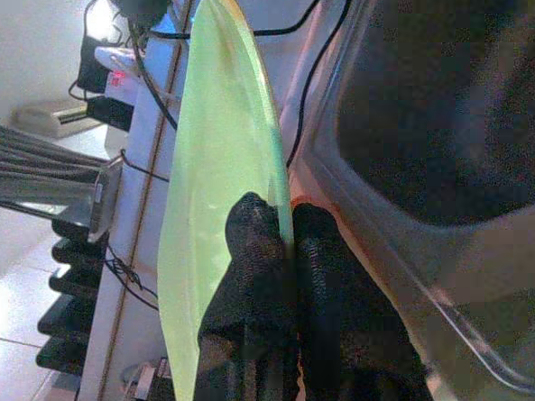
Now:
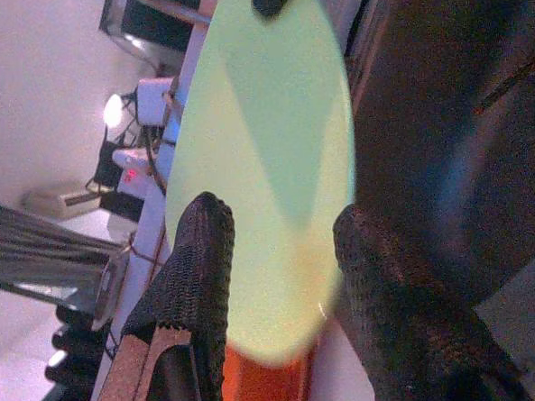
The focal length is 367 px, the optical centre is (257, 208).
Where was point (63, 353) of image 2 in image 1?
[68, 267]
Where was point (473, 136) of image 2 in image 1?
[516, 26]
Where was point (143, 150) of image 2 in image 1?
[131, 49]
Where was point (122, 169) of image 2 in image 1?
[108, 70]
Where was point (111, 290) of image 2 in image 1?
[105, 202]
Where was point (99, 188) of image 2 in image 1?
[85, 94]
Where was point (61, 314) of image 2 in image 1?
[58, 228]
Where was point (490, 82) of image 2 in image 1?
out of view
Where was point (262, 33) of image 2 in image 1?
out of view
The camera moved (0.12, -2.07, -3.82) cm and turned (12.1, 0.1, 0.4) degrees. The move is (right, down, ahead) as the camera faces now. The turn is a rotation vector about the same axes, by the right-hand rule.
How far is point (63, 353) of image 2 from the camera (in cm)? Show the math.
Same point in image 1: (68, 267)
Lens distortion: small
Corrected for the turn = (68, 267) rotated by (-12.1, -0.1, -0.4) degrees = (57, 352)
Parallax in x = 57 - 63 = -6 px, too small to triangulate
Estimated depth ≈ 67.5 cm
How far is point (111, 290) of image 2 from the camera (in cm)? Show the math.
Same point in image 1: (105, 202)
Lens distortion: small
Corrected for the turn = (105, 202) rotated by (-12.1, -0.1, -0.4) degrees = (102, 282)
Parallax in x = 102 - 111 = -9 px, too small to triangulate
Estimated depth ≈ 53.6 cm
